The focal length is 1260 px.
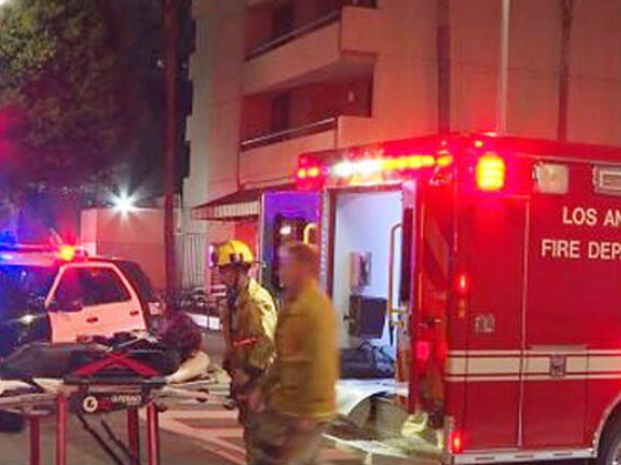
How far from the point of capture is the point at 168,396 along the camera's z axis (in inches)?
329

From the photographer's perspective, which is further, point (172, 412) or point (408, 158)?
point (172, 412)

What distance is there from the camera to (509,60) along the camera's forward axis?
33.0 m

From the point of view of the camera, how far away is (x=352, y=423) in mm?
9293

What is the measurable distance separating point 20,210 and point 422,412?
4095 centimetres

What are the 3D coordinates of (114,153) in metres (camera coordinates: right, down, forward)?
(-6.40, -2.58, 41.65)

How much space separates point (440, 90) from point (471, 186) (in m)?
23.2

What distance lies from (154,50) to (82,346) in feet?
130

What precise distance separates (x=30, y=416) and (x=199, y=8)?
33355 millimetres

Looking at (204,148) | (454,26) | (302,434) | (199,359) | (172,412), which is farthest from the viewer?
(204,148)

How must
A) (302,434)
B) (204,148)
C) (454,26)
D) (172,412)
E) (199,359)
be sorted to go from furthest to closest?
(204,148)
(454,26)
(172,412)
(199,359)
(302,434)

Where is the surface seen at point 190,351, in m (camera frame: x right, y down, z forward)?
(-0.93, 0.92, 9.78)

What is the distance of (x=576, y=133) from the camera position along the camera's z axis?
33.2 metres

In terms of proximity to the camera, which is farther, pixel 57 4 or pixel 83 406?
pixel 57 4

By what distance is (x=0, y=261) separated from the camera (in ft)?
44.2

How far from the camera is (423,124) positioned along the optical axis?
3179 cm

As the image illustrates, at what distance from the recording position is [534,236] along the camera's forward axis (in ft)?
27.9

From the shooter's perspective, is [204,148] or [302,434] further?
[204,148]

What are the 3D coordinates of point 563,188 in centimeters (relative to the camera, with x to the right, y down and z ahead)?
(173, -30, 862)

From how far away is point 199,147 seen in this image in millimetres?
40456

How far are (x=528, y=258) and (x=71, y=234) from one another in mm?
43248

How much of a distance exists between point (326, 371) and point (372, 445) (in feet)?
5.40

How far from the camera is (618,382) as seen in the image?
876 centimetres
